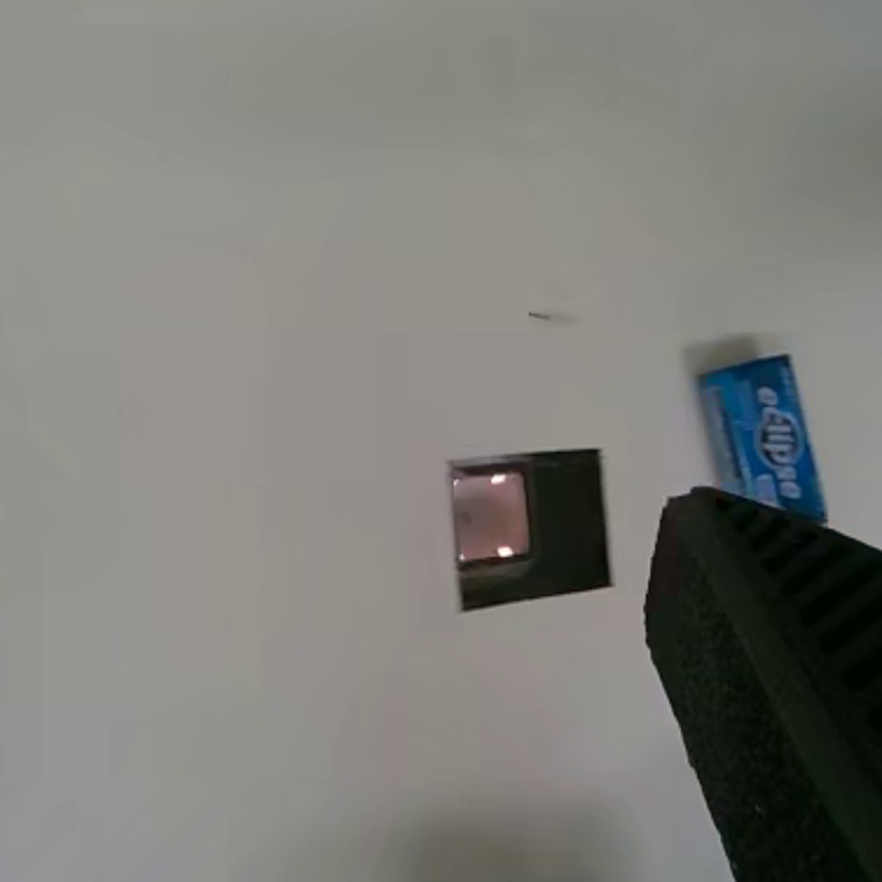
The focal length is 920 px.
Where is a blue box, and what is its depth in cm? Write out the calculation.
Location: (749, 398)
Edge pixels: (715, 458), (808, 436)
Apparent size = √((808 − 715)² + (458 − 436)²) = 96 px
Physical size ≈ 4.2 cm
Distance = focal length × physical size / apparent size = 920 × 4.2 / 96 = 40.2 cm
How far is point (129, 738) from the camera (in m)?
0.330
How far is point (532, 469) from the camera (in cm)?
38.3
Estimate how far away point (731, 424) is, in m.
0.408
